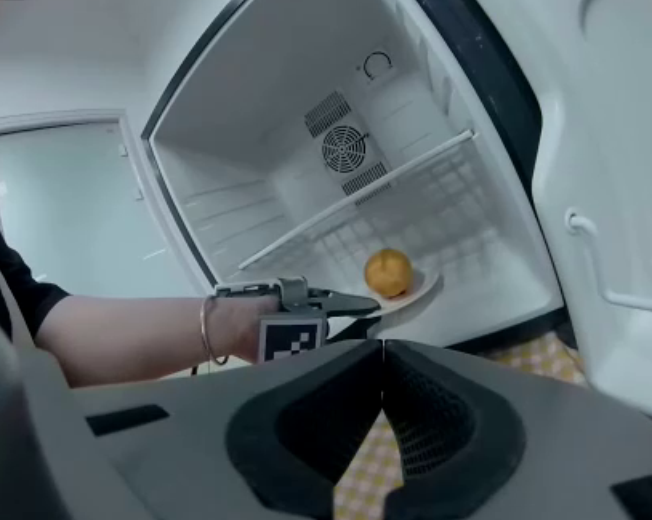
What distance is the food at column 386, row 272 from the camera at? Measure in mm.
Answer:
344
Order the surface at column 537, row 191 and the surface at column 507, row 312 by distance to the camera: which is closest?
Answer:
surface at column 537, row 191
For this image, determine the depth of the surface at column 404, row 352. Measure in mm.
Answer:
93
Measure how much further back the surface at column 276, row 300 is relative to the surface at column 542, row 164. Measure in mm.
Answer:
191
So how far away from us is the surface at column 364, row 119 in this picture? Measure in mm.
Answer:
362
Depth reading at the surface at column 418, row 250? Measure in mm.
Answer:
414
